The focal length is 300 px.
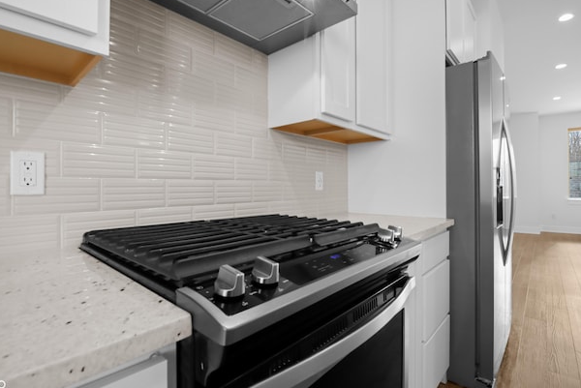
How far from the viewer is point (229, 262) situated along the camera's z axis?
630mm

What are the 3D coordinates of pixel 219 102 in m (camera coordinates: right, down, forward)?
(-0.32, -0.41, 1.36)

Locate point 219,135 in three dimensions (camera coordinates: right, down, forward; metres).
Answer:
(-0.32, -0.26, 1.36)

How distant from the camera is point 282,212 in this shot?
1.68 meters

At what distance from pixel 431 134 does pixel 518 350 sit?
1.63 m

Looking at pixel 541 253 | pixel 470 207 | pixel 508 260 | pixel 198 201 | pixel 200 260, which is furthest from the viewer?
pixel 541 253

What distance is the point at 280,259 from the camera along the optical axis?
2.42 ft

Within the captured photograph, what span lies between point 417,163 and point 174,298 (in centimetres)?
176

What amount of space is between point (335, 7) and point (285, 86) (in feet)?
1.43

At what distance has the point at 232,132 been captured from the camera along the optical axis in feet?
4.66

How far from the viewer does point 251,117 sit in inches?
59.5

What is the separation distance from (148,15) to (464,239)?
187 centimetres

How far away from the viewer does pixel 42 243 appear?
2.90 ft

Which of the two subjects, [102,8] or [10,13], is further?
[102,8]

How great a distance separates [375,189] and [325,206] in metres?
0.38

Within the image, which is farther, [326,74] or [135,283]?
[326,74]

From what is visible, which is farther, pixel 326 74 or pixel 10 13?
pixel 326 74

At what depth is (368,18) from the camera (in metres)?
1.73

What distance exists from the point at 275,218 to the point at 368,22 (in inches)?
49.1

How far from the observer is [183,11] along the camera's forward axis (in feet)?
3.92

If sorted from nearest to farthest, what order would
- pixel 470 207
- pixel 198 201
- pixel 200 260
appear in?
pixel 200 260 → pixel 198 201 → pixel 470 207

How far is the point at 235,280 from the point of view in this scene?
1.60 ft

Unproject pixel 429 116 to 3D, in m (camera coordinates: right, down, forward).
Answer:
(0.85, -0.47, 1.86)
